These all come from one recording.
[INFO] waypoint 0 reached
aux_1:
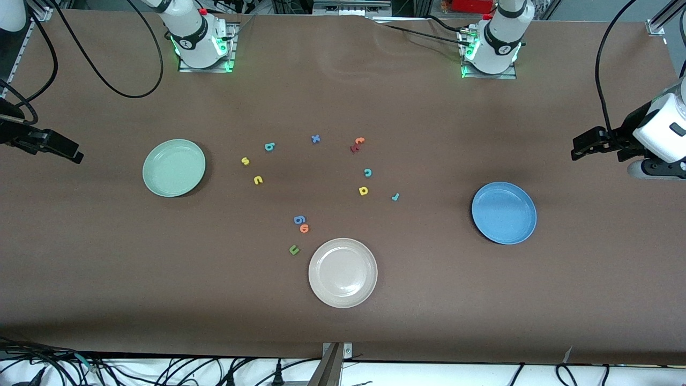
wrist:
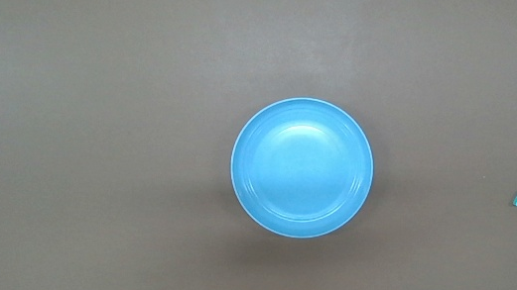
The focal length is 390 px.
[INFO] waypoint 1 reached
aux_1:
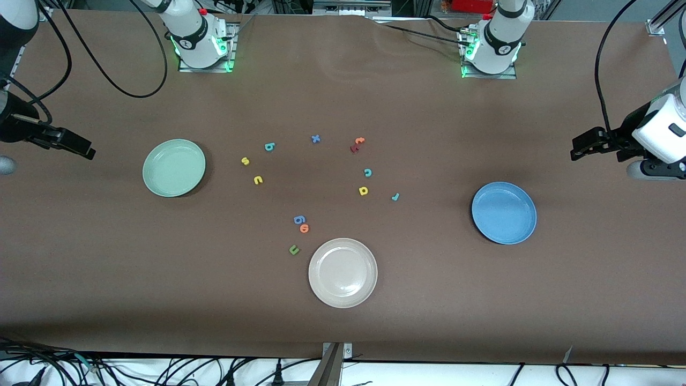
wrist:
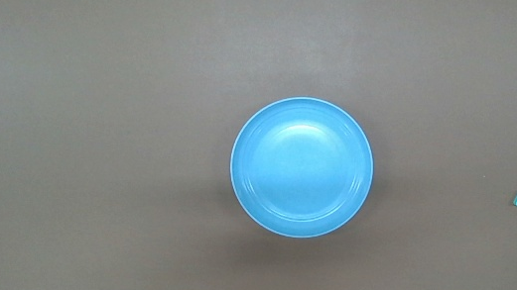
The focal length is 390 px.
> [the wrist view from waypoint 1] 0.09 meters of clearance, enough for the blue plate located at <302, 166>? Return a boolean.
false
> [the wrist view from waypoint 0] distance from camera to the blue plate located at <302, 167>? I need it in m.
0.55 meters
